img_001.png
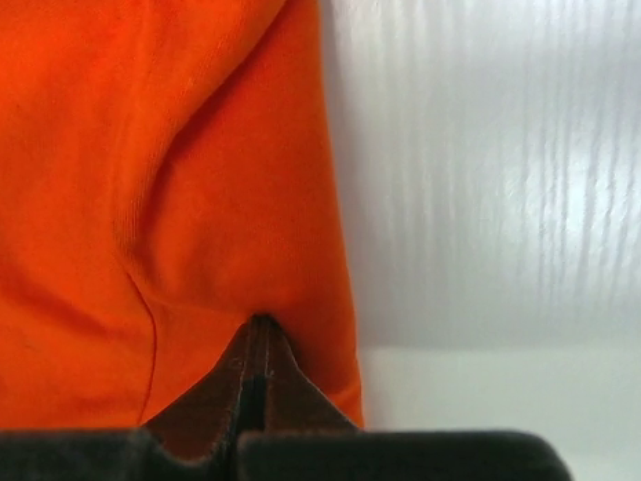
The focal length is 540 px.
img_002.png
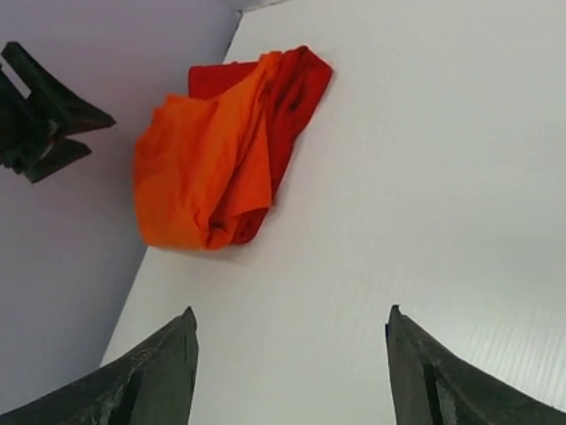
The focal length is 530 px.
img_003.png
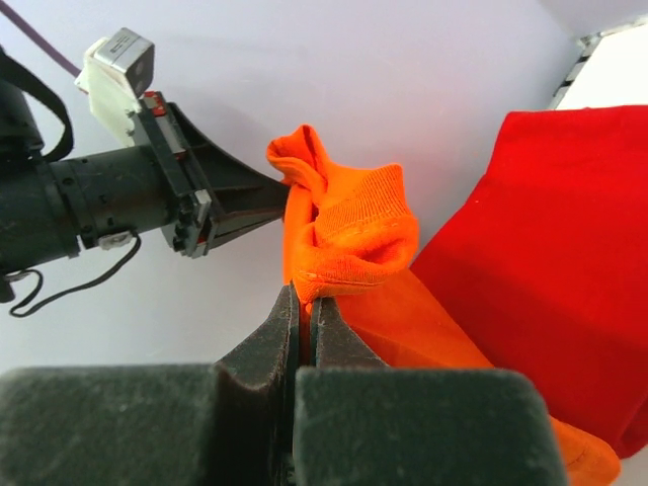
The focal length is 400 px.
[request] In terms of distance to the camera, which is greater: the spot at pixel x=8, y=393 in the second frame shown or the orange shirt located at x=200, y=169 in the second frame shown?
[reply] the spot at pixel x=8, y=393 in the second frame shown
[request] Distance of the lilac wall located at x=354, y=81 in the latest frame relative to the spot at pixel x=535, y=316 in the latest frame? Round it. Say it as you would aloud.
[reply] twenty-eight centimetres
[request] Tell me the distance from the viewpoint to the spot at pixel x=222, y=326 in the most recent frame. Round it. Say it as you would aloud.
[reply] forty-three centimetres
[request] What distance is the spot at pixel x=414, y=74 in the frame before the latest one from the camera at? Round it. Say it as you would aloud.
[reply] forty-eight centimetres
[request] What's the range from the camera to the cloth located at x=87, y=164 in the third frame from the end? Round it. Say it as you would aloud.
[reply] thirteen centimetres
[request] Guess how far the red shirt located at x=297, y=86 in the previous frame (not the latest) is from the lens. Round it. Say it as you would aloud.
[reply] fifty-seven centimetres
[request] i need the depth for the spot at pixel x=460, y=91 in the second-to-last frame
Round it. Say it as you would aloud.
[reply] forty-four centimetres
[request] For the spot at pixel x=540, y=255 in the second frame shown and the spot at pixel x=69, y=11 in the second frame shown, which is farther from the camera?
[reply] the spot at pixel x=69, y=11 in the second frame shown
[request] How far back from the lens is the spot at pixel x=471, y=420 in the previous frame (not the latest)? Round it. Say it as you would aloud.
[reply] seven centimetres
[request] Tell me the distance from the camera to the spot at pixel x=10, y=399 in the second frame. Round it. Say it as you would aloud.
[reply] seventy centimetres
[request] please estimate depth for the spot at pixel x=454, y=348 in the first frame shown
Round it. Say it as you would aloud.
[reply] fifteen centimetres
